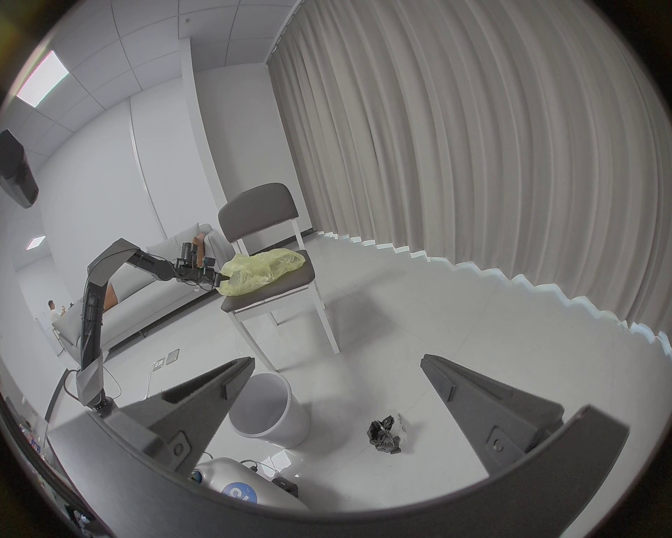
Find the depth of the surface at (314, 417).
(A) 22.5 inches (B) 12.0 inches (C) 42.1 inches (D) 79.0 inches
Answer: A
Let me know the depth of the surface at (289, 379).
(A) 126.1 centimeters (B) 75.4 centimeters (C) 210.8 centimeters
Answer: B
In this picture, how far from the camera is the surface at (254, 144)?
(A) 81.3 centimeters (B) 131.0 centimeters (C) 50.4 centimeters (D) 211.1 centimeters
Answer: D
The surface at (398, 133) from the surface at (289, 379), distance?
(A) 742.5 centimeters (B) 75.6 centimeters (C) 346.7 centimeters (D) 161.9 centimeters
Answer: D
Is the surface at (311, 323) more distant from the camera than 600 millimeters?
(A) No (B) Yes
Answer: B
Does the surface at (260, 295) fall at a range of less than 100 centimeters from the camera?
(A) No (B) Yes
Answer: B
